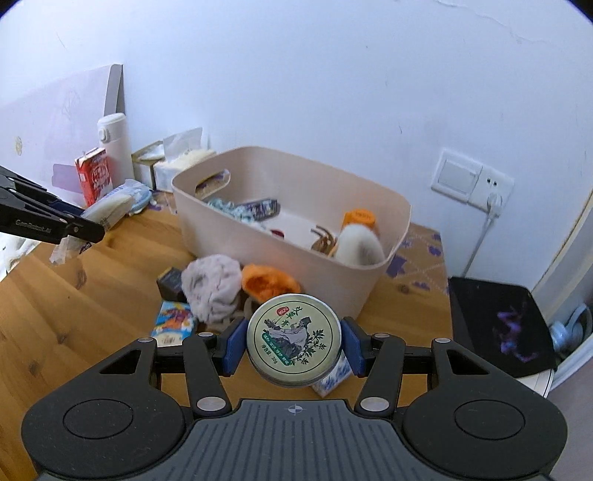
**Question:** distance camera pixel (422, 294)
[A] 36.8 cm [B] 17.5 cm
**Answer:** [A]

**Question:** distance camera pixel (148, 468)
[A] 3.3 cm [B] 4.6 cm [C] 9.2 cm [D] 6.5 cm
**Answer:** [A]

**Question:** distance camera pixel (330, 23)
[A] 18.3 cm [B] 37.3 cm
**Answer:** [B]

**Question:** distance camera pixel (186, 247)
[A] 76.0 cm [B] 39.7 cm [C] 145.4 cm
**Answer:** [B]

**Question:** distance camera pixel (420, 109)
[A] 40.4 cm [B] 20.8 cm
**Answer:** [A]

